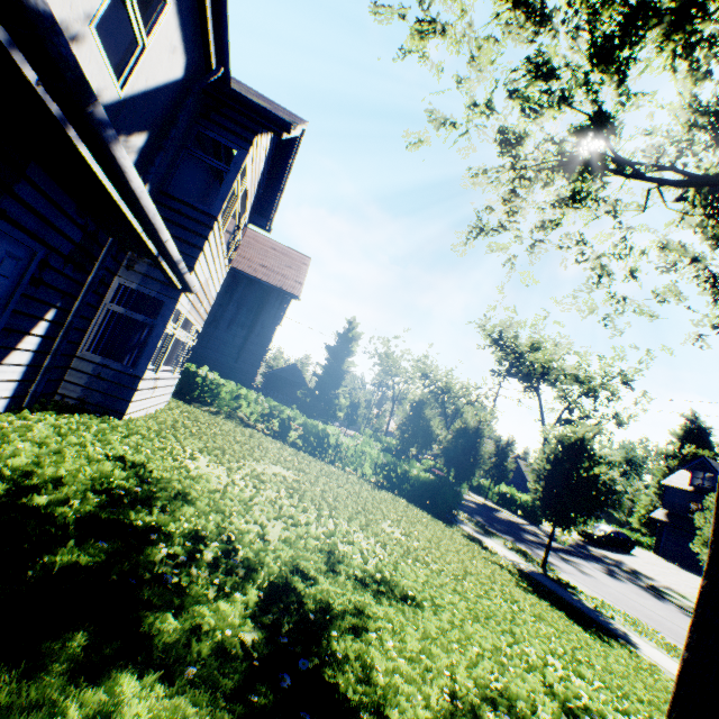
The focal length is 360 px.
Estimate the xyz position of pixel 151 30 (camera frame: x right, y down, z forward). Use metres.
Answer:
(-2.79, -4.40, 4.81)

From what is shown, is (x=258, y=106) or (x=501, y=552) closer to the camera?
(x=258, y=106)

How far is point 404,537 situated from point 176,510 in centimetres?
654

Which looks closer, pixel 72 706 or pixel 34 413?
pixel 72 706

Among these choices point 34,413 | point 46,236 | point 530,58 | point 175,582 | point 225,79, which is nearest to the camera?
point 175,582

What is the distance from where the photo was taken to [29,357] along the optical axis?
17.0 feet

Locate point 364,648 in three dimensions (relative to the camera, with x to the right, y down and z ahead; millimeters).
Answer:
(45, 2595, 3225)

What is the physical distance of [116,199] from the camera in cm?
332

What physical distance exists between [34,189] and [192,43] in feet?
13.1

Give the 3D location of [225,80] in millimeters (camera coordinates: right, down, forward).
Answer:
(-2562, -5327, 6859)

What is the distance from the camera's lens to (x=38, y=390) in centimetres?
552

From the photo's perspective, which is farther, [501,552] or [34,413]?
[501,552]

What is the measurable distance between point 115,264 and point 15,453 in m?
4.04

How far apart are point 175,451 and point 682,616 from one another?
22.8 metres

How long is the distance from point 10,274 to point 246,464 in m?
5.83

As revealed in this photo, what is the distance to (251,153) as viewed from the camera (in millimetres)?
7785

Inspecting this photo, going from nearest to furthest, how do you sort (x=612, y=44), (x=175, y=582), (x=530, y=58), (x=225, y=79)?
(x=175, y=582) → (x=225, y=79) → (x=612, y=44) → (x=530, y=58)

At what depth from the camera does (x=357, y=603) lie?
4.04m

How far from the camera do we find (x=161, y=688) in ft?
6.59

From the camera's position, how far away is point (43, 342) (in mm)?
5332

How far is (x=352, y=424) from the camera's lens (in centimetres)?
4656

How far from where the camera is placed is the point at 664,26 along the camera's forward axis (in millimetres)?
6949

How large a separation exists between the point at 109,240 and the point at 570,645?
11.2 meters
